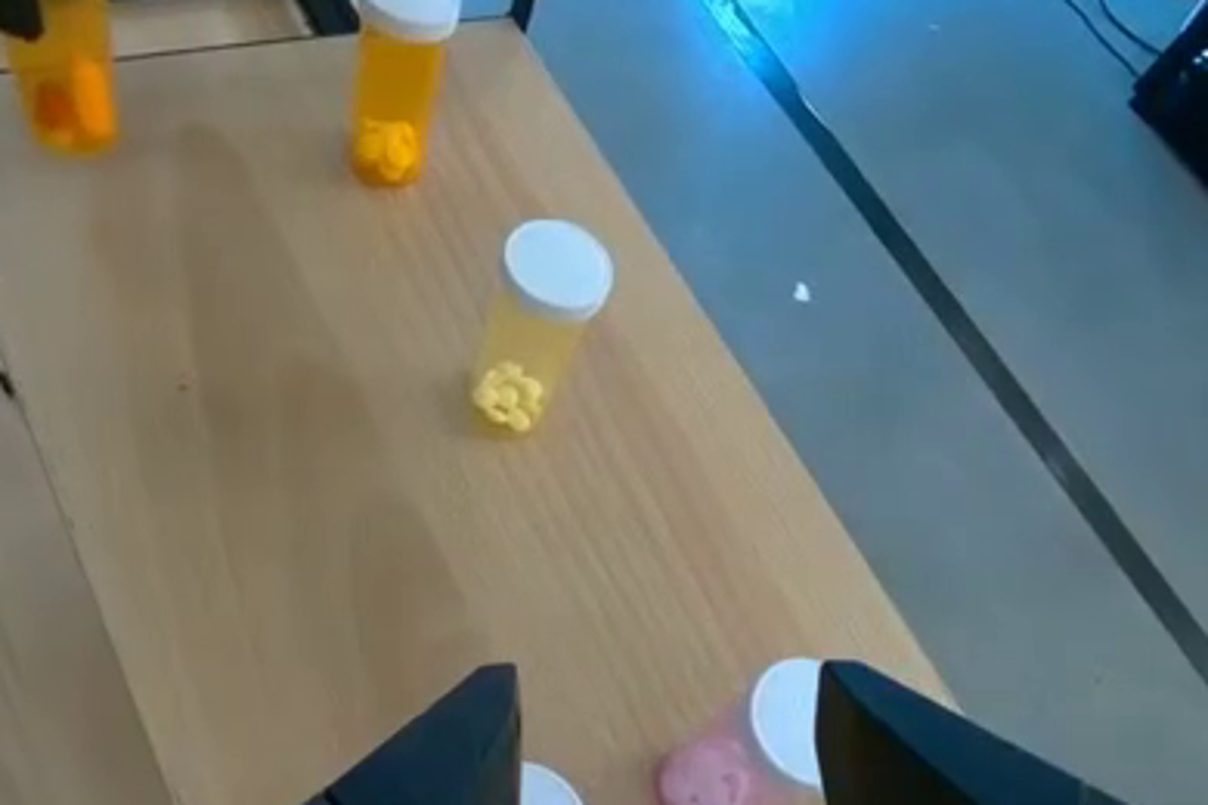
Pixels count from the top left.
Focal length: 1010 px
> When the wrist drifts right in the image from above the pink bottle at pixel x=772, y=760, is it going toward or away from the white cap at pixel x=552, y=255?
away from
> Would pulling the yellow bottle at pixel x=407, y=32 toward the pink bottle at pixel x=772, y=760 mean dragging it to the right in the image?
yes
> Going by the picture, should the yellow bottle at pixel x=407, y=32 be shifted right or left to make it less off-centre?
right
